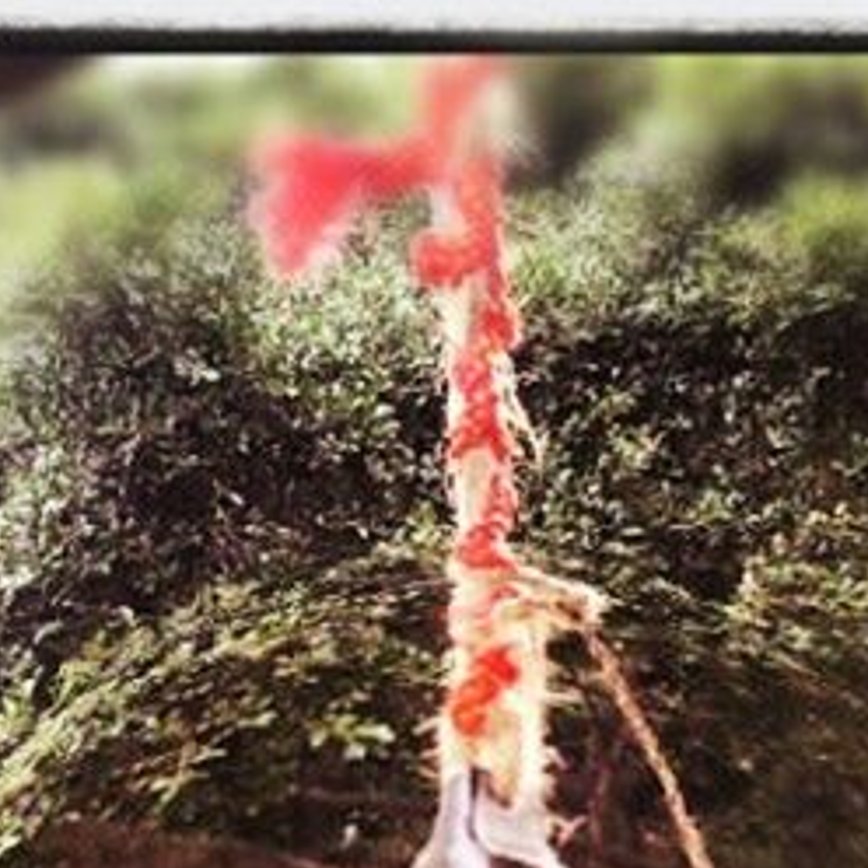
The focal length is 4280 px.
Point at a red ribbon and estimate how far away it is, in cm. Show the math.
Position in the image: (446, 267)
Edge pixels: (432, 64), (488, 729)
Size in pixels = √((488 − 432)² + (729 − 64)²) = 667 px
Actual size ≈ 18.8 cm
Depth = focal length × actual size / size in pixels = 4280 × 18.8 / 667 = 120.6 cm
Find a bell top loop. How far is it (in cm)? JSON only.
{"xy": [491, 852], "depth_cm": 108.4}
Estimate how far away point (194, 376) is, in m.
1.235
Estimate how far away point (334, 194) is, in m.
1.209
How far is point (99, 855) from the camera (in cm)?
117.4
